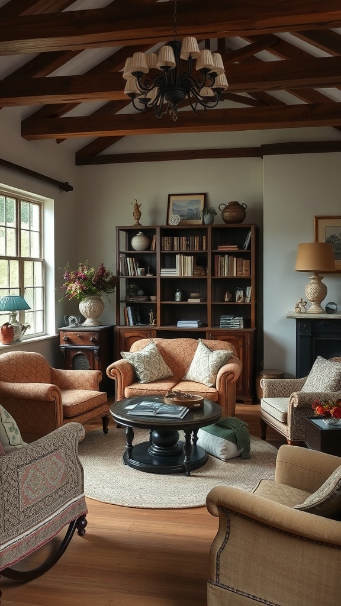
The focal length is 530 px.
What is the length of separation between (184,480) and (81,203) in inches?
185

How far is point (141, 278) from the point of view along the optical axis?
7191 millimetres

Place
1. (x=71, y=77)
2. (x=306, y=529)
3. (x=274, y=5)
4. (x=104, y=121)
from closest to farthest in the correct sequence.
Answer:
(x=306, y=529), (x=274, y=5), (x=71, y=77), (x=104, y=121)

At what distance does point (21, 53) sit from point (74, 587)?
3.60 metres

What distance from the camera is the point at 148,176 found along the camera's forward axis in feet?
23.8

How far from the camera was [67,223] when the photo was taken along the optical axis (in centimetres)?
718

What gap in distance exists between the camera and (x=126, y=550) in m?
2.96

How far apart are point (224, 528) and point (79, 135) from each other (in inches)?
191

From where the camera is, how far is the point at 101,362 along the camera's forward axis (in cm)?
642

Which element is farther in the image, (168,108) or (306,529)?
(168,108)

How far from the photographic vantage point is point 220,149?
22.9ft

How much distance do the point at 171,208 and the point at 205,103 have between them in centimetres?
323

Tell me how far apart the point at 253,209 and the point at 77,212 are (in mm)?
2485

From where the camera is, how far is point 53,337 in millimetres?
6621

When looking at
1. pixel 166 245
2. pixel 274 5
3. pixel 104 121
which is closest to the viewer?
pixel 274 5

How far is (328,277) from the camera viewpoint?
6484mm

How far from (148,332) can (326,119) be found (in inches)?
127

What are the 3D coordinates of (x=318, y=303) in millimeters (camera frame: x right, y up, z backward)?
(1764, -4, -6254)

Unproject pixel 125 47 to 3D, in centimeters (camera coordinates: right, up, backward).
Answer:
(-49, 278, -571)

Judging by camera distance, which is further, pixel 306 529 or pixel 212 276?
pixel 212 276

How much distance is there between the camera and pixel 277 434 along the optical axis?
16.9 feet

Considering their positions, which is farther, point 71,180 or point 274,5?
point 71,180

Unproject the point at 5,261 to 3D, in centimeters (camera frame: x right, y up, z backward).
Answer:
(-186, 47, -593)
